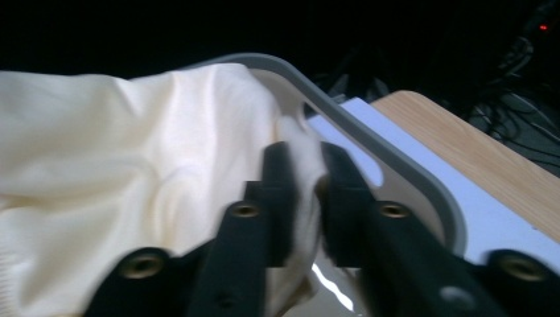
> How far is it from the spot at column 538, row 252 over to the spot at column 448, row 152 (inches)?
4.7
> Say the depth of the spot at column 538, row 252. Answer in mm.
214
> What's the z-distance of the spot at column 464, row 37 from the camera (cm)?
101.5
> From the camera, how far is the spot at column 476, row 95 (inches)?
52.6
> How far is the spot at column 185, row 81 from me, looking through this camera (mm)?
194
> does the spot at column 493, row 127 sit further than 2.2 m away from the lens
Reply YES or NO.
NO.
